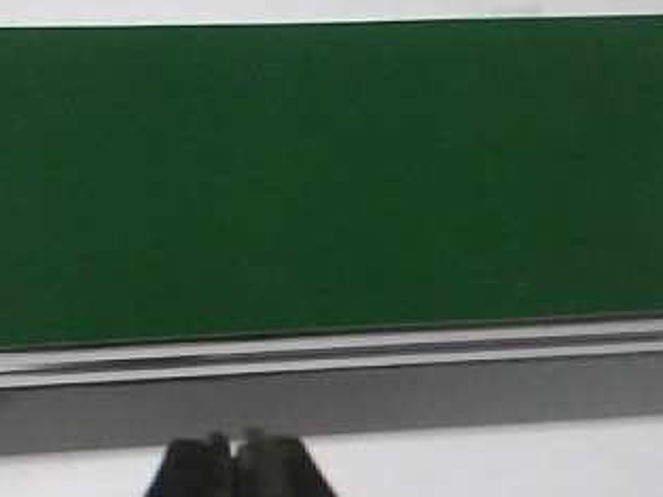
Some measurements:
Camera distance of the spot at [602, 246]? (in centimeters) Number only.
36.8
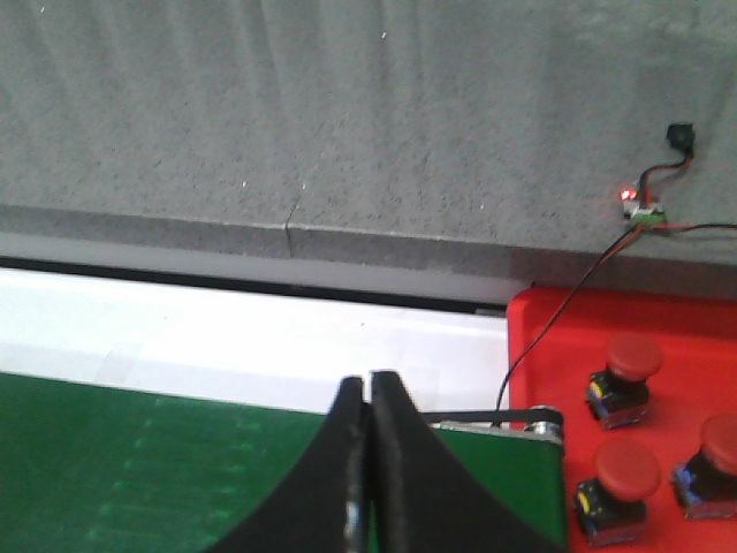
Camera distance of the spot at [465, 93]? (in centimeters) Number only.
66.9
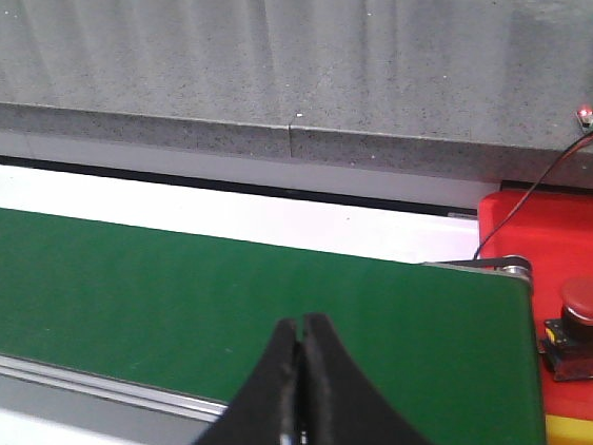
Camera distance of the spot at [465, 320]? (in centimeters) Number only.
35.2
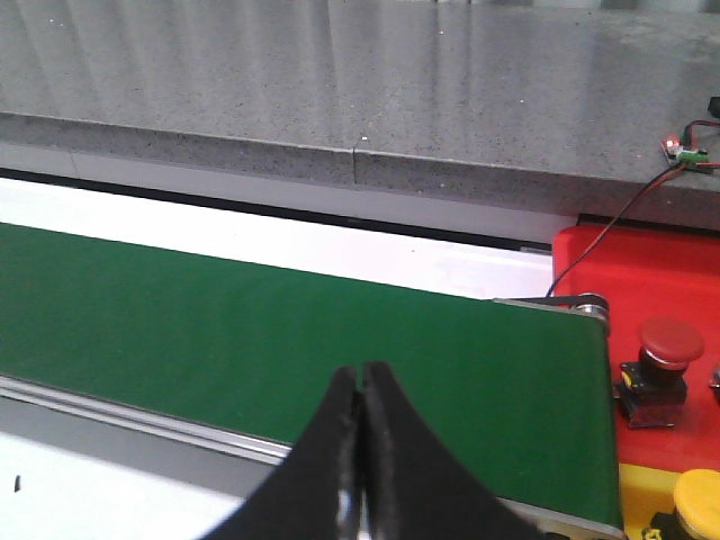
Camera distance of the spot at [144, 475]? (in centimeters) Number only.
37.6
